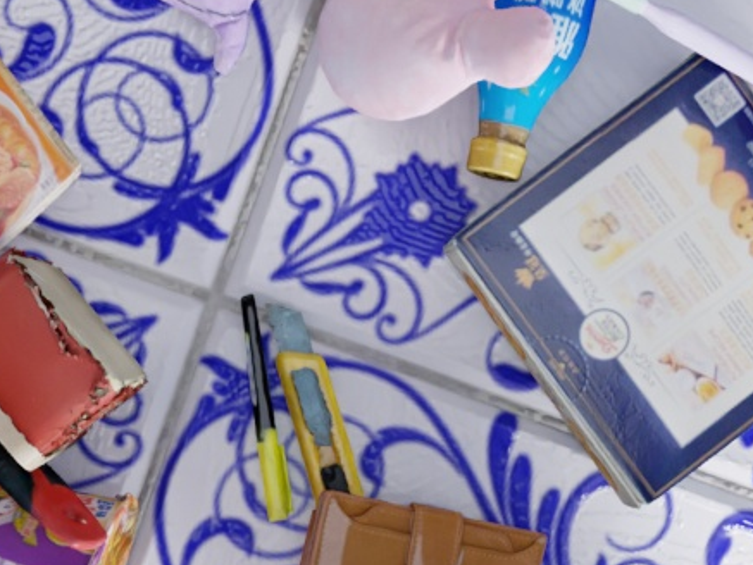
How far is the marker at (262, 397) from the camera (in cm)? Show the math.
Edges: (249, 294), (279, 521)
True size across the line of sight ~ 12.4 cm
Size in the image = sqrt((279 - 249)**2 + (521 - 294)**2) = 229 px
Focal length ~ 1580 px
Distance from the camera = focal length * true size / size in the image = 1580 * 12.4 / 229 = 85.6 cm
